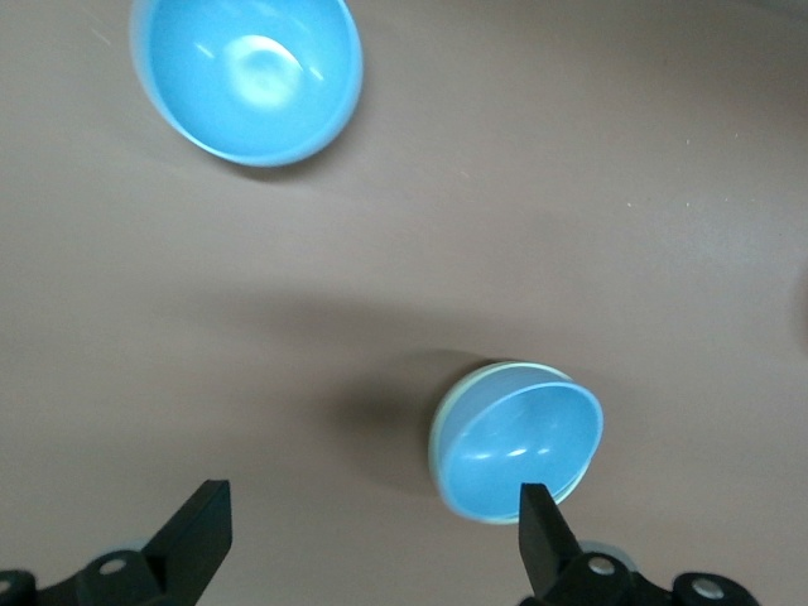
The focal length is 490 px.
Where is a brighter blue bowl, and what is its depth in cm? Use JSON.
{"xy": [246, 77], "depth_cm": 34.7}
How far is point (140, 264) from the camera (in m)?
0.36
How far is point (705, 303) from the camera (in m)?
0.45
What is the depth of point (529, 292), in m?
0.42
